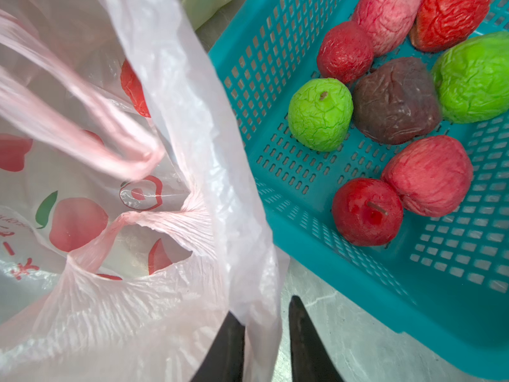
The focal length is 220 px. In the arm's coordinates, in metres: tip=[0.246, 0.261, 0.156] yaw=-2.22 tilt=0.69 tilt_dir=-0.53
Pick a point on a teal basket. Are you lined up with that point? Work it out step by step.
Teal basket: pixel (468, 284)
Where the gripper would land if lowered vertically: (268, 309)
Gap right in the image: about 0.139 m
Gap up in the image: about -0.001 m
Image right, in the arm's axes = (cos(yaw), sin(yaw)) = (cos(-2.22), sin(-2.22)) = (-0.605, -0.797)
Image up, in the arm's axes = (-sin(yaw), cos(yaw)) = (0.797, -0.605)
Move = gap right * image right + gap up * image up = 0.139 * (-0.605, -0.797) + (-0.001) * (0.797, -0.605) = (-0.085, -0.110) m
Target = tip + move = (0.246, 0.261) + (-0.085, -0.110) = (0.161, 0.151) m
Length of the move = sqrt((-0.085)^2 + (-0.110)^2) = 0.139 m
Lined up (within 0.02 m)? 0.139 >= 0.02, so no
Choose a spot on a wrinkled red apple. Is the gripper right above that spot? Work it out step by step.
Wrinkled red apple: pixel (368, 209)
Where the gripper would land if lowered vertically: (268, 309)
Gap right in the image: about 0.081 m
Gap up in the image: about 0.053 m
Image right, in the arm's axes = (cos(yaw), sin(yaw)) = (cos(-2.22), sin(-2.22)) = (-0.605, -0.797)
Image up, in the arm's axes = (-sin(yaw), cos(yaw)) = (0.797, -0.605)
Move = gap right * image right + gap up * image up = 0.081 * (-0.605, -0.797) + 0.053 * (0.797, -0.605) = (-0.007, -0.097) m
Target = tip + move = (0.246, 0.261) + (-0.007, -0.097) = (0.239, 0.164) m
Length of the move = sqrt((-0.007)^2 + (-0.097)^2) = 0.097 m
Lined up (within 0.02 m)? 0.097 >= 0.02, so no
